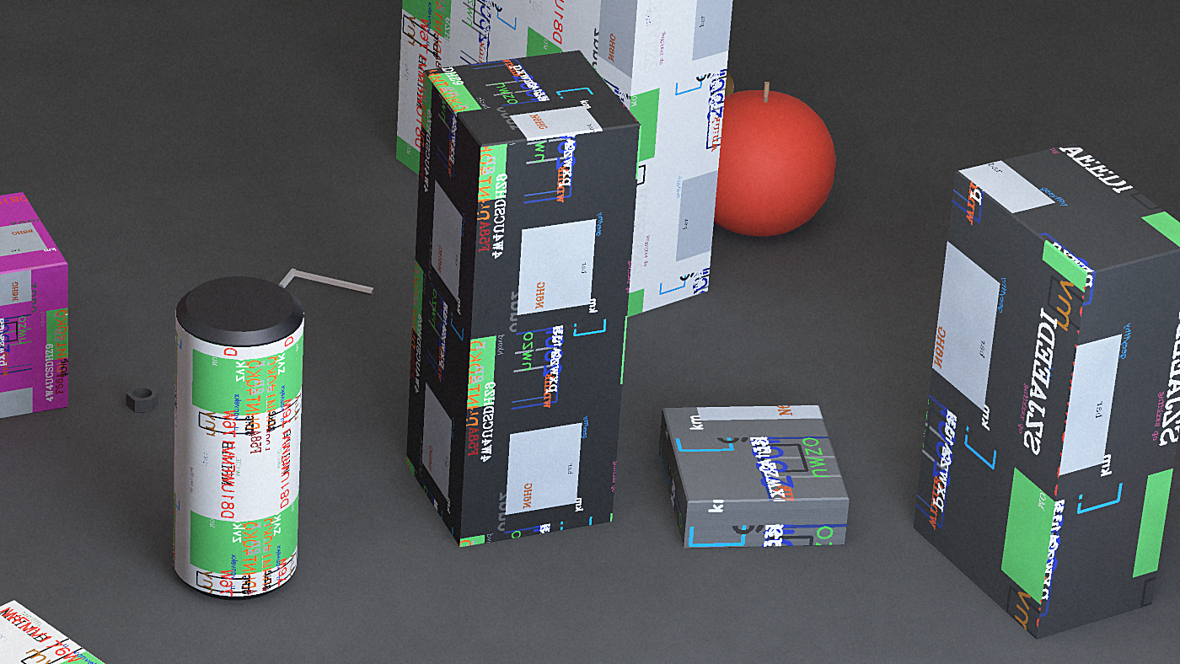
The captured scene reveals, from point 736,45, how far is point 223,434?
0.603m

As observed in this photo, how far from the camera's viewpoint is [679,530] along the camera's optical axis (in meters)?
1.869

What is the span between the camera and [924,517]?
187.4 centimetres

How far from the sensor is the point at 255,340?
173.7 centimetres

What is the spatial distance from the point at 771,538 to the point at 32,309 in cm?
34.6

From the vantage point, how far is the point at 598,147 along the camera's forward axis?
1769 mm

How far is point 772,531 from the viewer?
186.0 cm

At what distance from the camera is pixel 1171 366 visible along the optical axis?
1775 millimetres

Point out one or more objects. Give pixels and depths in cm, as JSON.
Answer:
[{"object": "box", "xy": [521, 295], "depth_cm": 179.3}]

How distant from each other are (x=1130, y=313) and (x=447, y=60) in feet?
1.518

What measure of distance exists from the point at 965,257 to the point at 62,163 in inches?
21.16

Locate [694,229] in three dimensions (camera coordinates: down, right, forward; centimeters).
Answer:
(-4.9, 5.0, 202.6)

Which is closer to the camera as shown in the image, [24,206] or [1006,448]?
[1006,448]

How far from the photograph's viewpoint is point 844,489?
1.862 m

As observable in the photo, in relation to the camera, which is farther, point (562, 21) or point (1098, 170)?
point (562, 21)

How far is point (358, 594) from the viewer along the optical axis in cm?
181.5

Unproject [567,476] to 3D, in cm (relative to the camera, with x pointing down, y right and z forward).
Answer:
(6.3, -1.0, 185.2)
